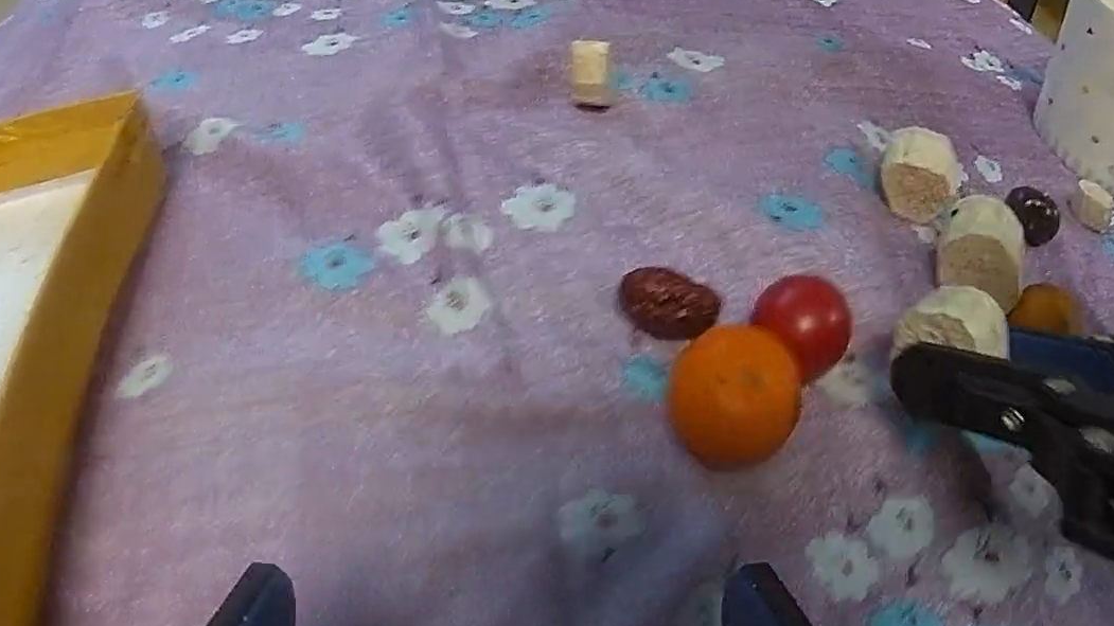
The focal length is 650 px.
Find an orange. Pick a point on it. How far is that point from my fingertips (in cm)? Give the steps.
Where the fingertips would meet: at (504, 564), depth: about 13.1 cm
Orange: at (737, 375), depth: about 14.7 cm
Ahead = object depth - fingertip depth = 14.7 - 13.1 = 1.6 cm
Right of the fingertips: about 5.5 cm
Down from the fingertips: about -3.9 cm
Straight-line distance = sqrt(ahead^2 + right^2 + down^2) = sqrt(1.6^2 + 5.5^2 + (-3.9)^2) = 6.9 cm
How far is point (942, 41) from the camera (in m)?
0.310
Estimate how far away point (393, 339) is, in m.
0.186
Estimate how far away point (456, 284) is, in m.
0.195
